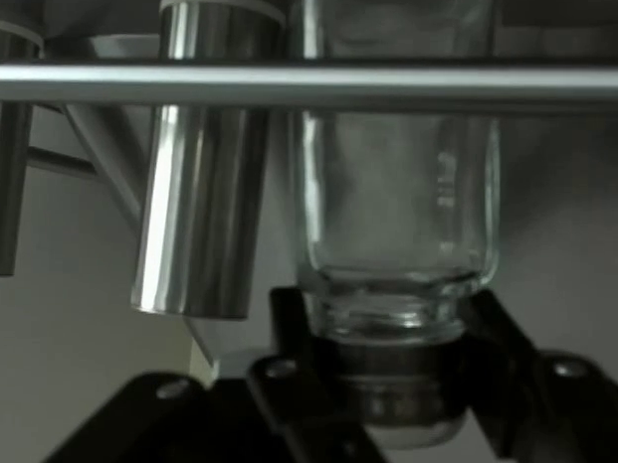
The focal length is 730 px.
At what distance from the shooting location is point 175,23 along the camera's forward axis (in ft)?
0.580

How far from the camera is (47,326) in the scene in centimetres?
45.9

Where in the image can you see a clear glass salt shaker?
(396,190)

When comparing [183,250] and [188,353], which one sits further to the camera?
[188,353]

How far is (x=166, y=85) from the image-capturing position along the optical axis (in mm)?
146

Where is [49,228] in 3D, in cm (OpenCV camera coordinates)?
(-16.5, -0.2, 45.2)

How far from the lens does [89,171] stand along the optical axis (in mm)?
372

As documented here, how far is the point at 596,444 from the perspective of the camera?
0.330 feet

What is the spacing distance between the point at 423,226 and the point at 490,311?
25 mm

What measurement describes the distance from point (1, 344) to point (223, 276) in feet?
0.988

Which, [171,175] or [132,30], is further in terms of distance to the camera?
[132,30]

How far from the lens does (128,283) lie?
1.767 feet

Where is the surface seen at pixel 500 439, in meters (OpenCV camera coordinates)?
(0.036, 0.040, 0.144)

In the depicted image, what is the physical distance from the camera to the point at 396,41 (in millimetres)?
150

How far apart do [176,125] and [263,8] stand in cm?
3.5

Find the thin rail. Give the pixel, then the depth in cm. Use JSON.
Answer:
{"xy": [158, 82], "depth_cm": 14.6}

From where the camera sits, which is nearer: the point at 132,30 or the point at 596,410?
the point at 596,410

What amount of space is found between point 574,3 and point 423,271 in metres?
0.072

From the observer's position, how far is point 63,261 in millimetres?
468
